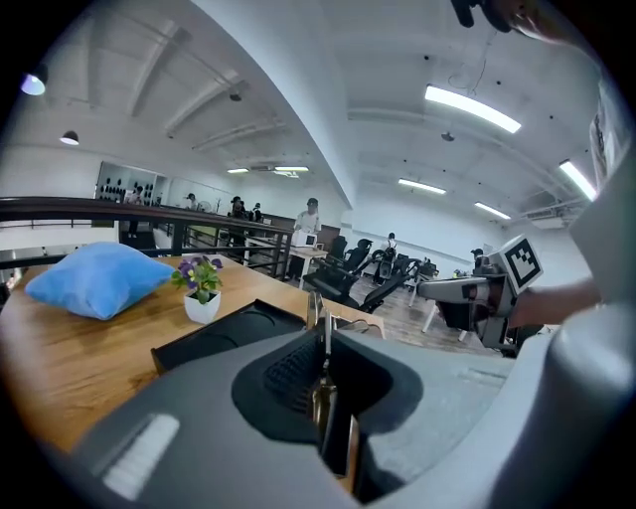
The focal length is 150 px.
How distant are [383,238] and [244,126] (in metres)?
5.112

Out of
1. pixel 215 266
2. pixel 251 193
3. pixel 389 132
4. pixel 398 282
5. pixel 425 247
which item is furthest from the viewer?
pixel 251 193

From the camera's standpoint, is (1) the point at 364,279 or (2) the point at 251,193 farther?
(2) the point at 251,193

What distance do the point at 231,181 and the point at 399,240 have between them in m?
6.801

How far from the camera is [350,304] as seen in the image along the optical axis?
1404mm

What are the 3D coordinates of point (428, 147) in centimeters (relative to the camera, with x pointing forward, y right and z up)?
(232.8, 230.1, 228.4)

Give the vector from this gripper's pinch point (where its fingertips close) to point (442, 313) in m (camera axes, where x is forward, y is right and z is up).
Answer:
(0.099, 0.207, -0.048)

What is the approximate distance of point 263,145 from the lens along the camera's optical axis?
3782 mm

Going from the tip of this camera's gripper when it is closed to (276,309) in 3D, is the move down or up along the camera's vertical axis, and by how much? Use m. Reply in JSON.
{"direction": "down", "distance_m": 0.068}

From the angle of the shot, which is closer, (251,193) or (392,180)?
(392,180)

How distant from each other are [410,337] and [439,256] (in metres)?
3.371

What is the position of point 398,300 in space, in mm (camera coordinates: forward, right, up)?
(3117, 1815, -1026)

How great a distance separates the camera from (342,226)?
4.925m

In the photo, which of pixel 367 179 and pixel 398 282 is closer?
pixel 398 282

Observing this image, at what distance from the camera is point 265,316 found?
299 millimetres

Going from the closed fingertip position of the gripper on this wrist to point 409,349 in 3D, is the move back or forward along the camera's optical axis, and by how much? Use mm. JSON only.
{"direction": "back", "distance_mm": 47}

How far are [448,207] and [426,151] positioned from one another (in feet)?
6.962

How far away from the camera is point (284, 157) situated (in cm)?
434.1

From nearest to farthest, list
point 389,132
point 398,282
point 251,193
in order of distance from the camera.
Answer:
point 398,282 < point 389,132 < point 251,193

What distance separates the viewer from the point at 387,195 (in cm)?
429.9

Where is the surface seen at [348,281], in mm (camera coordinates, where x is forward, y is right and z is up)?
(1694, 333, -300)

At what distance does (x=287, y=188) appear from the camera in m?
5.279

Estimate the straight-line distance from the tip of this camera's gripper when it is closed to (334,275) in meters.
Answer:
1.897

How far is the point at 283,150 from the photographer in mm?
3932

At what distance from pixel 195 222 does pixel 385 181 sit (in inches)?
196.68

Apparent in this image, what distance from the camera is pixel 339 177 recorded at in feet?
8.853

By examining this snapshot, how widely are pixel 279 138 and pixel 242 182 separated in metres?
3.340
